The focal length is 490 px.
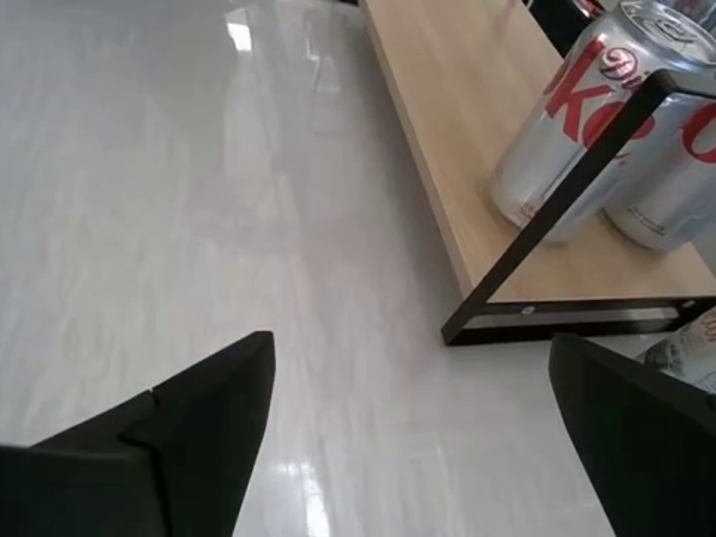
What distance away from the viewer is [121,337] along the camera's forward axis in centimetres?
24.7

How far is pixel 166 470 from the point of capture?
0.062m

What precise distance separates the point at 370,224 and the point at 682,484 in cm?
28.7

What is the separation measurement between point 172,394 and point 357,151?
1.107 feet

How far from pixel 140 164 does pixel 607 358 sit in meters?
0.311

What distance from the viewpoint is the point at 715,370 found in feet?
0.802

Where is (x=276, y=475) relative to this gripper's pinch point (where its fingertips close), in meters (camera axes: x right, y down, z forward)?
(-0.051, 0.078, 0.118)

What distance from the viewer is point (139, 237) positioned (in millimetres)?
285

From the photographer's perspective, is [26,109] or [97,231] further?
[26,109]

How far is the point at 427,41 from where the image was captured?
16.78 inches

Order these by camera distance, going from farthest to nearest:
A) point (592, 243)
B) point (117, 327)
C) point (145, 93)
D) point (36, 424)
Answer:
point (145, 93), point (592, 243), point (117, 327), point (36, 424)

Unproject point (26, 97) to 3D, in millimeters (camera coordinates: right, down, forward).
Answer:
(-223, -115, 328)

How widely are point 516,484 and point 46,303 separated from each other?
262mm

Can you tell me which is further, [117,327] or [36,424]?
[117,327]

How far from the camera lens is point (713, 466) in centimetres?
6.1

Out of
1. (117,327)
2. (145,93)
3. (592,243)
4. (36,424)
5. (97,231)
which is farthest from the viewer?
(145,93)

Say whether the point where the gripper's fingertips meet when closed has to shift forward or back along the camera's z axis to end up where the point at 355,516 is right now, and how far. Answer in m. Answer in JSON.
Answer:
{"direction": "forward", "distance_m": 0.115}

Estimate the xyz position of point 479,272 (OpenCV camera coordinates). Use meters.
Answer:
(0.069, 0.002, 0.273)

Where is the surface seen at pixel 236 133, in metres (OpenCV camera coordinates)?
(-0.091, -0.101, 0.364)

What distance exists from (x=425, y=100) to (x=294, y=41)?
0.577 feet

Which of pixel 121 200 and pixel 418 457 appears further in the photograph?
pixel 121 200

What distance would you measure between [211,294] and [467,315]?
0.477ft

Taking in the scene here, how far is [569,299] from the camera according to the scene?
28.2 centimetres

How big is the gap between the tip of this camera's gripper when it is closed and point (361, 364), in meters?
0.170

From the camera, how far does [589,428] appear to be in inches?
3.49

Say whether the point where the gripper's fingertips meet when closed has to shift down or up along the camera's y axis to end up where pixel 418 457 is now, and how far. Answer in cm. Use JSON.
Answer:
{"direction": "down", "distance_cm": 7.9}

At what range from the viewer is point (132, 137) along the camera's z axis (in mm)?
332
